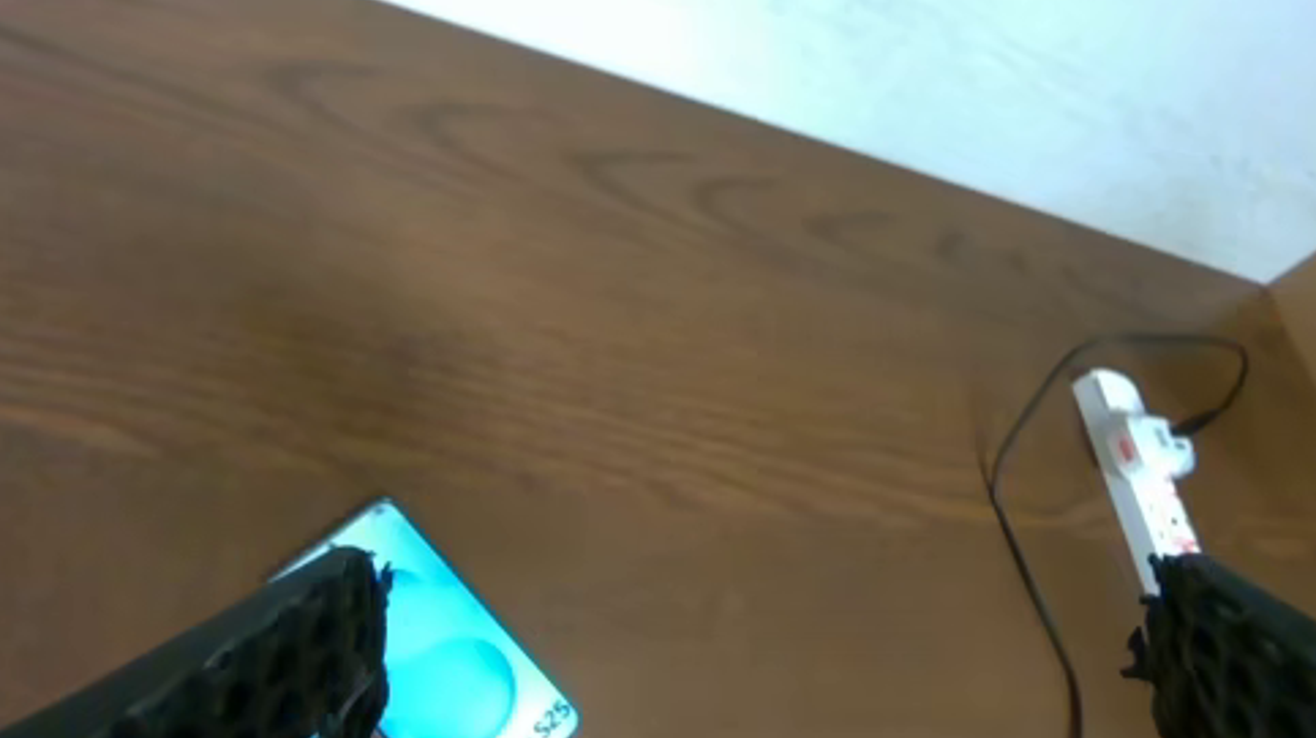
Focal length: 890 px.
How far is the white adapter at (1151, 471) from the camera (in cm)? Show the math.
Real size: about 6.7 cm
Edge pixels: (1109, 487), (1191, 457)
Size in the image = sqrt((1191 - 1109)^2 + (487 - 457)^2) = 87 px
Distance from the camera = focal length * real size / size in the image = 890 * 6.7 / 87 = 68.5 cm
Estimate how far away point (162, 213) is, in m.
0.46
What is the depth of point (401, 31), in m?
0.61
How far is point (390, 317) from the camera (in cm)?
48.9
